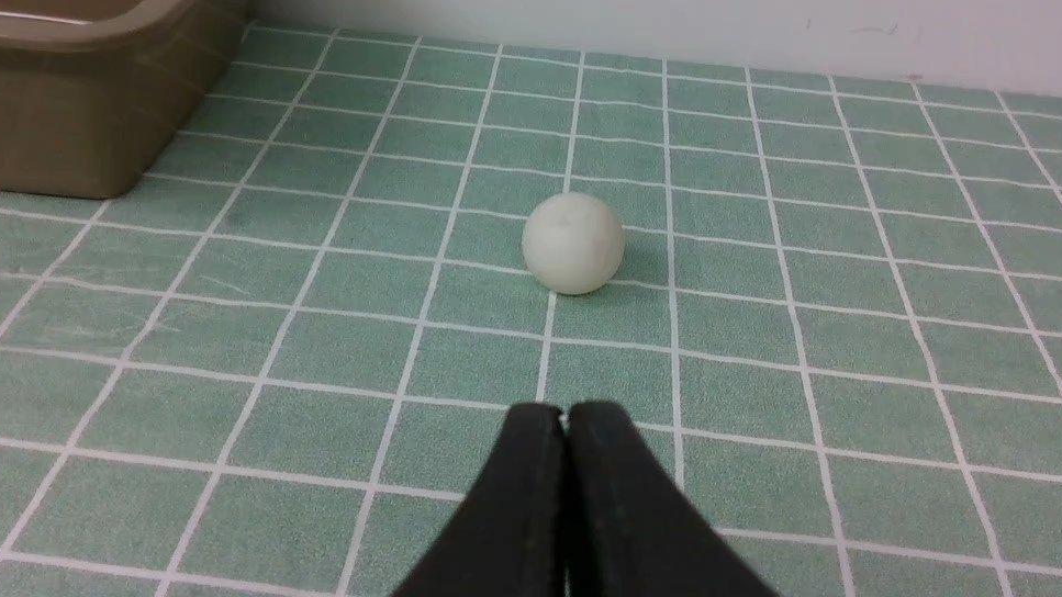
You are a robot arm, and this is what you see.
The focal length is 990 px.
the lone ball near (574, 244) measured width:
4.1 centimetres
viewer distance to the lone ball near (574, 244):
38.0 centimetres
